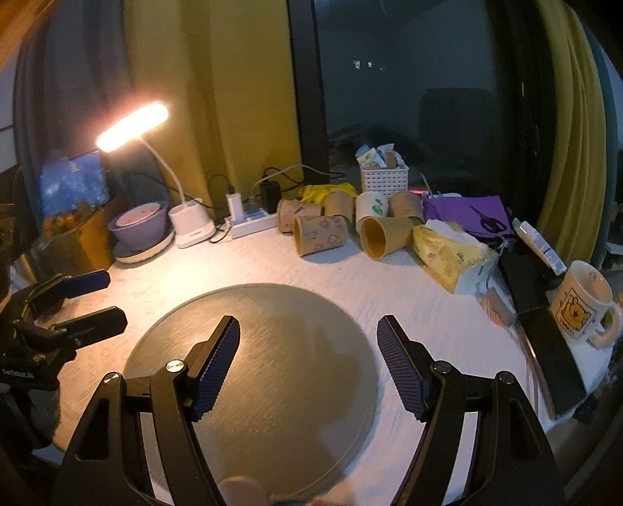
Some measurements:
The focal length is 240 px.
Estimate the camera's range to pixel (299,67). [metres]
0.443 metres

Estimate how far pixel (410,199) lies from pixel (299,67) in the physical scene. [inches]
15.7 inches

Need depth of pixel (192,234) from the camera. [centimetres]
52.5 centimetres

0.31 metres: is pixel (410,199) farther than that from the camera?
yes

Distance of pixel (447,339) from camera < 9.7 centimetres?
no

